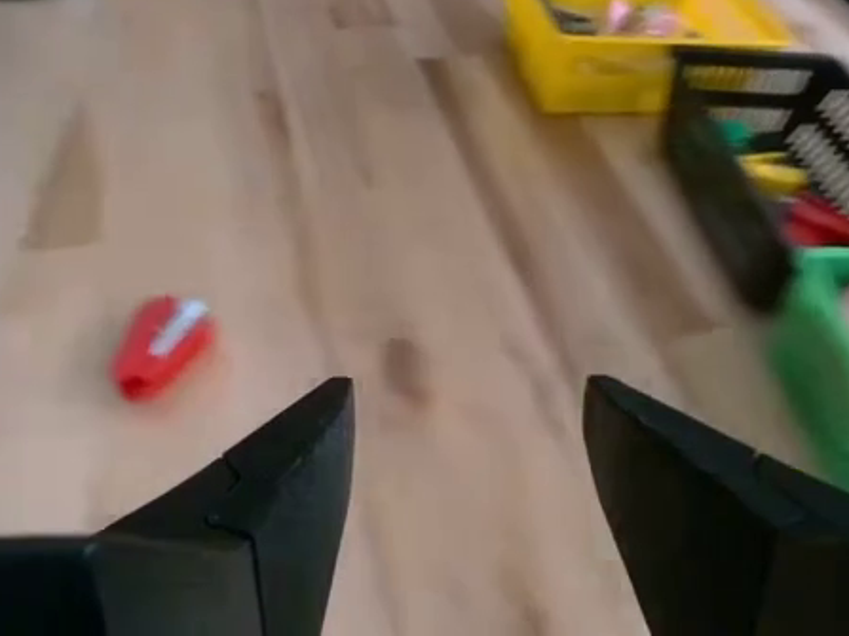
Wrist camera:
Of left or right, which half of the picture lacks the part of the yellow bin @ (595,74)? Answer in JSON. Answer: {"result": "left"}
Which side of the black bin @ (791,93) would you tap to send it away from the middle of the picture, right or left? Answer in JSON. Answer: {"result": "left"}
